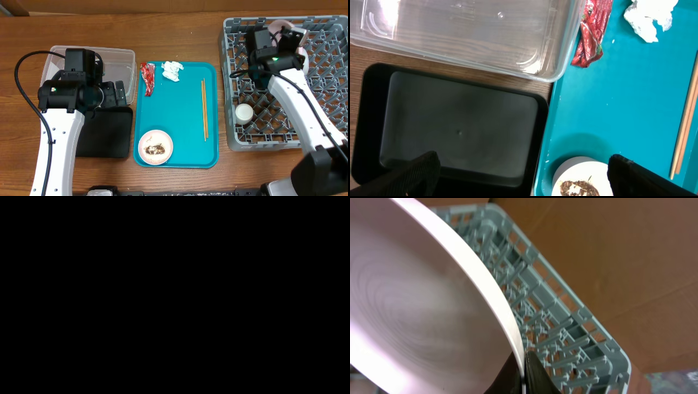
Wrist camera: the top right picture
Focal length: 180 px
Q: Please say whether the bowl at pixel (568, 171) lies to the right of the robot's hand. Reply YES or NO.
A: YES
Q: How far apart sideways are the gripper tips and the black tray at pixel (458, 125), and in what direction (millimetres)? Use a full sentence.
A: The lateral offset of the black tray at pixel (458, 125) from the gripper fingertips is 112 millimetres to the left.
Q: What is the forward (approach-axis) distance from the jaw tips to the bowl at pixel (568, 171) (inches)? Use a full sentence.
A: Counting only the direction the gripper points, the bowl at pixel (568, 171) is ahead of the jaw tips by 5.3 inches.
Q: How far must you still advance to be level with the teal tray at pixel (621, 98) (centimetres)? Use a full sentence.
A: Moving straight along its axis, the tool tip reaches the level of the teal tray at pixel (621, 98) after 21.0 centimetres.
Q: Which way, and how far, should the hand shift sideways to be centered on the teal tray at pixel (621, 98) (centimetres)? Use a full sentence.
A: The arm's lateral step to align the jaws with the teal tray at pixel (621, 98) is 17.4 centimetres to the right.
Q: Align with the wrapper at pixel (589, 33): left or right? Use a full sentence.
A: The lateral correction needed for the wrapper at pixel (589, 33) is to the right.
